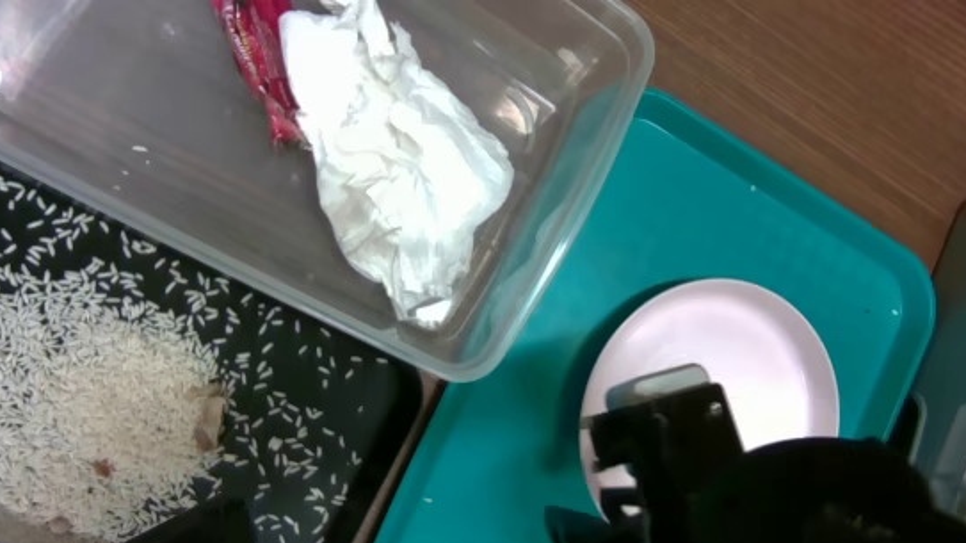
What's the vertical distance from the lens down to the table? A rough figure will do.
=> The camera is at 35 cm.
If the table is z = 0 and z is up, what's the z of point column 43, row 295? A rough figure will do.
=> It's 0 cm up.
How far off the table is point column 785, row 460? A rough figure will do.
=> It's 21 cm up.
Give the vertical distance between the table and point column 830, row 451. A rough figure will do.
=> Its height is 21 cm.
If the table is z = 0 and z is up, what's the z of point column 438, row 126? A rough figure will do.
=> It's 4 cm up.
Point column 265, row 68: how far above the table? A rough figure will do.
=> It's 4 cm up.
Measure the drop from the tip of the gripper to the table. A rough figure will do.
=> The drop is 26 cm.
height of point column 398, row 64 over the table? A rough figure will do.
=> It's 4 cm up.
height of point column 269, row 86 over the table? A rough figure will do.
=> Its height is 4 cm.
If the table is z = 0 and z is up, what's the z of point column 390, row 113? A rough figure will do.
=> Its height is 4 cm.
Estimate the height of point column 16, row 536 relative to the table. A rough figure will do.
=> Its height is 0 cm.
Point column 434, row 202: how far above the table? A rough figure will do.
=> It's 3 cm up.
